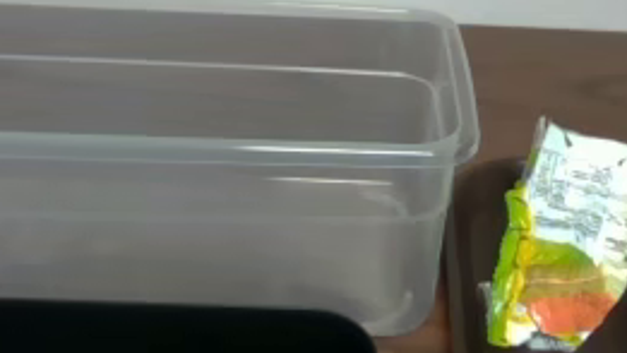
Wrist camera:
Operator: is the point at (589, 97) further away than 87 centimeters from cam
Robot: No
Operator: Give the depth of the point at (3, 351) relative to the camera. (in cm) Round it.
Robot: 30 centimeters
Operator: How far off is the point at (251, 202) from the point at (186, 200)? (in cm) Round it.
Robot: 2 centimeters
